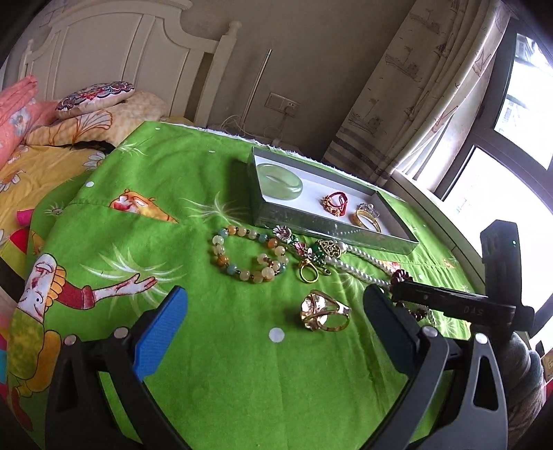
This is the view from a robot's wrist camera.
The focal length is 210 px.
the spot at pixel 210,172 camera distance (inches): 10.9
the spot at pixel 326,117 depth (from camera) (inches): 41.9
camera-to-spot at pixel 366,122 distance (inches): 31.5
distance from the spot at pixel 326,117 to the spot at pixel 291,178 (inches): 37.7
